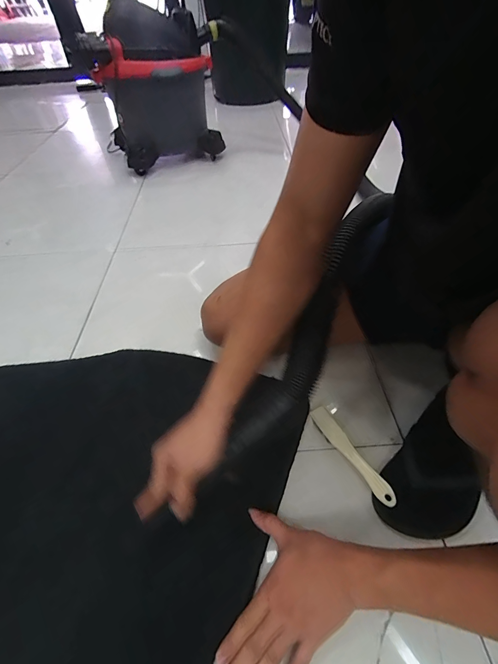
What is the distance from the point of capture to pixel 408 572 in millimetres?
294

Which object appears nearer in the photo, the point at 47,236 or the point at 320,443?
the point at 320,443

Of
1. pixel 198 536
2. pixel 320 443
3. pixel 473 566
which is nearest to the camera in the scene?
pixel 473 566

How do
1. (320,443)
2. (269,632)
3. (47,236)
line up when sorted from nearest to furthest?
(269,632) → (320,443) → (47,236)

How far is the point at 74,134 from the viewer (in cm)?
175.5

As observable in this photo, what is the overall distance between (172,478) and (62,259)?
30.20 inches

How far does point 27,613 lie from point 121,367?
353mm

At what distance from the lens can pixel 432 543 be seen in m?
0.40

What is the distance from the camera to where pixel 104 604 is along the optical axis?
36.4 centimetres

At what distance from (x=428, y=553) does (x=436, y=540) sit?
5.01 inches

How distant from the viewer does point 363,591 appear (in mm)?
309

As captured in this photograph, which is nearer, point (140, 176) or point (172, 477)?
point (172, 477)

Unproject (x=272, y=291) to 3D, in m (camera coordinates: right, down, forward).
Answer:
(0.027, -0.047, 0.357)

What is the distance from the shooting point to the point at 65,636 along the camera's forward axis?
343mm

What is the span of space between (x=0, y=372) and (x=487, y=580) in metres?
0.77

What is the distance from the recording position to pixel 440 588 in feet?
0.91

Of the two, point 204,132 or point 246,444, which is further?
point 204,132

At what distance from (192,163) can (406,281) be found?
3.658ft

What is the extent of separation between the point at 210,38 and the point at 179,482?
153.9 cm

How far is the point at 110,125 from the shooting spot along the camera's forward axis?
2015mm

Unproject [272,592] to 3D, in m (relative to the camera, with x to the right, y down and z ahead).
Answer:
(0.027, 0.295, 0.351)

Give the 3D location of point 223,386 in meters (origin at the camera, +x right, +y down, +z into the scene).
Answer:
(-0.031, 0.067, 0.380)

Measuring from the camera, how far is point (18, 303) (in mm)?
776
